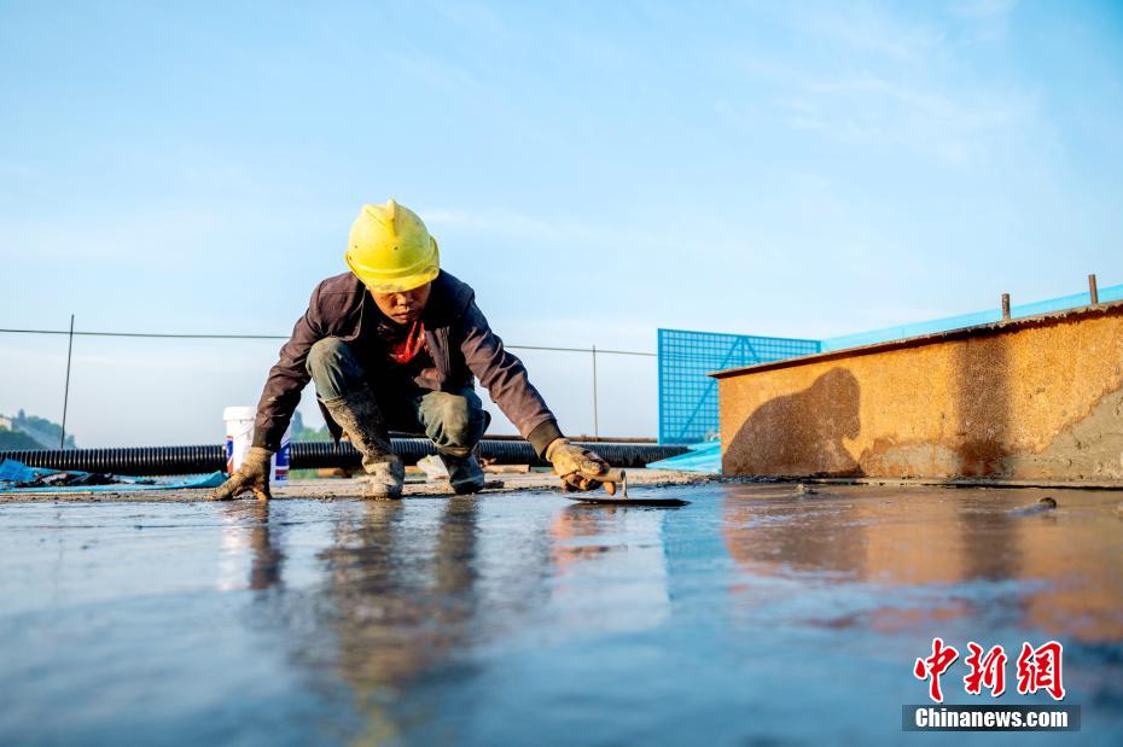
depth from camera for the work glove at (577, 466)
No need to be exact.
8 ft
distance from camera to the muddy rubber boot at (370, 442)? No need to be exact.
10 ft
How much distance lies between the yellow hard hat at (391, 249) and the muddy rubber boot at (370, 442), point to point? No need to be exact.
2 ft
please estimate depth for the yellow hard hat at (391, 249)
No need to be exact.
9 ft
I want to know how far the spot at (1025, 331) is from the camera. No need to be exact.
10 ft
